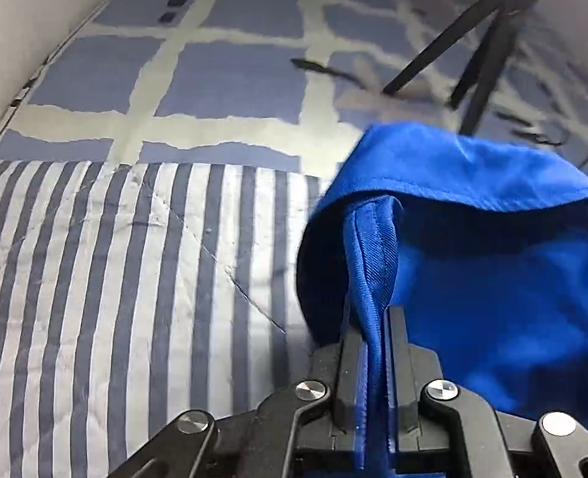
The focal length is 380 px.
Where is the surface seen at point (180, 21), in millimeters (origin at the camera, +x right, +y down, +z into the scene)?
(-145, -246, 372)

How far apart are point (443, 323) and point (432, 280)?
1.9 cm

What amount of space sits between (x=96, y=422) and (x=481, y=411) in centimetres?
17.6

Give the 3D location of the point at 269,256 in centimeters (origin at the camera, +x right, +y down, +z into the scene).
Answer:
(-1.5, 1.1, 22.2)

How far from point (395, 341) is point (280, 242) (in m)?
0.144

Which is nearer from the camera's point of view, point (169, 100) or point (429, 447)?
point (429, 447)

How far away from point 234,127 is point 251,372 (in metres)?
0.184

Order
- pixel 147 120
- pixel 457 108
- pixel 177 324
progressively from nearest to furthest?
pixel 177 324
pixel 147 120
pixel 457 108

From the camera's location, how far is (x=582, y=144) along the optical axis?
1.388 feet

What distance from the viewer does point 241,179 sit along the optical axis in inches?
9.66

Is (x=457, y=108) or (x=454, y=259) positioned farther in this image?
(x=457, y=108)

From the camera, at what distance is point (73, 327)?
17.6 centimetres

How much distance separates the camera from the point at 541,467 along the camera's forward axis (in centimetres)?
4.9

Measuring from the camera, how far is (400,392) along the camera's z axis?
0.073 meters

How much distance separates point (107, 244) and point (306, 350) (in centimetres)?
13.0

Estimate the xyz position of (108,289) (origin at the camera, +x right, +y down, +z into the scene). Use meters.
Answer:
(-0.105, 0.028, 0.192)

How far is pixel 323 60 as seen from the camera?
1.180ft

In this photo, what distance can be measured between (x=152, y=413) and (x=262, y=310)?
0.273ft

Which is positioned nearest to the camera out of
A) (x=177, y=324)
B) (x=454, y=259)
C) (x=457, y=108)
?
(x=454, y=259)

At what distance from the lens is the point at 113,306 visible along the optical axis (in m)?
0.188

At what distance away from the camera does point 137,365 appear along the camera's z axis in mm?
175

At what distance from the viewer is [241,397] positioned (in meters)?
0.178

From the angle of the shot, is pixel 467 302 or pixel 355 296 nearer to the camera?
pixel 355 296
